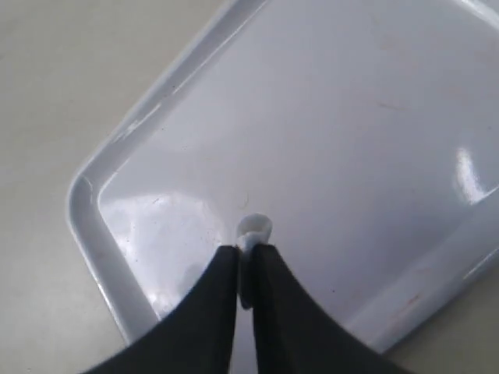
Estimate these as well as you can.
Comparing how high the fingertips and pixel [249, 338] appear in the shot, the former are higher.
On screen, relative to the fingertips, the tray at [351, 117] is higher.
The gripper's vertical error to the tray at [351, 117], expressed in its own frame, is 2.8 cm up.
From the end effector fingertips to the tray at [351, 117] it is 11.2 cm.
